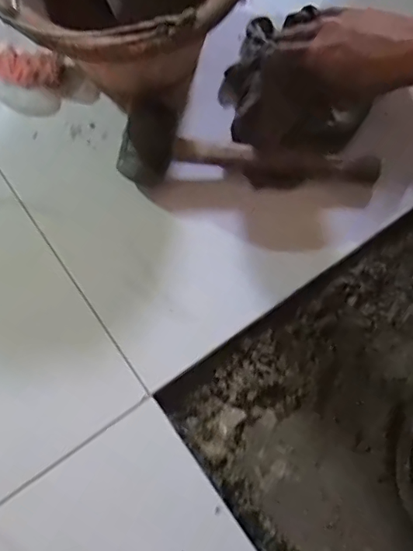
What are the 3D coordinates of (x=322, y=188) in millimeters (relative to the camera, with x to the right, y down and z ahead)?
(126, -94, 553)

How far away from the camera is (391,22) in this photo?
0.439 metres

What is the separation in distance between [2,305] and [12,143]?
7.18 inches

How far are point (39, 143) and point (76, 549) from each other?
1.409 feet

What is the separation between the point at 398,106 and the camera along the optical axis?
1.854ft

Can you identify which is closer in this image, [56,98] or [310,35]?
[310,35]

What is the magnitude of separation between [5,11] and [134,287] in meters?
0.279

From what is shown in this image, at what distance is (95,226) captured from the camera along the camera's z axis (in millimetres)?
552

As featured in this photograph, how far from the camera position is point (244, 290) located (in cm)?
55.2

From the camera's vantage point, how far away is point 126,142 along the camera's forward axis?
1.708 ft

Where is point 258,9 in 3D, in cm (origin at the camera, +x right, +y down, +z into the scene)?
(6.1, -31.4, 60.5)

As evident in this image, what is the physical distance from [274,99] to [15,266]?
32.9 cm

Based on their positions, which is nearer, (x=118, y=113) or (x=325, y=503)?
(x=325, y=503)

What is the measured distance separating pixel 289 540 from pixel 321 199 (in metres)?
0.351

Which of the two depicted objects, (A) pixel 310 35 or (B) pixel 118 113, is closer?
(A) pixel 310 35

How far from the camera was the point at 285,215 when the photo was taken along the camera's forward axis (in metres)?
0.556

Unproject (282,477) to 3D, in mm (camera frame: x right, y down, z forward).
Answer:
(78, 207, 520)

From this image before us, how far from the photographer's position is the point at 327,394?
21.35 inches

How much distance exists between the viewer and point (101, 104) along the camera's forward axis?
1.916 feet

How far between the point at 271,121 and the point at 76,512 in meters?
0.450

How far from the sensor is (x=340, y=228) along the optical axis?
1.830 feet
